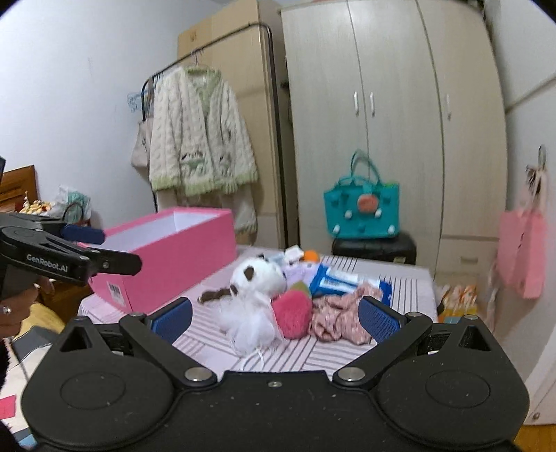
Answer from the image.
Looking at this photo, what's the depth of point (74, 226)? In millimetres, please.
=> 223 millimeters.
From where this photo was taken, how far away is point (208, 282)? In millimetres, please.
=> 479 millimeters.
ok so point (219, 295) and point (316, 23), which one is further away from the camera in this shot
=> Point (316, 23).
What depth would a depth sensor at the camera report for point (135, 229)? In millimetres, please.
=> 547 millimeters.
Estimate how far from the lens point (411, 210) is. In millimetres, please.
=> 1050 millimeters.
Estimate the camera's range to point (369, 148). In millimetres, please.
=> 1045 millimeters.
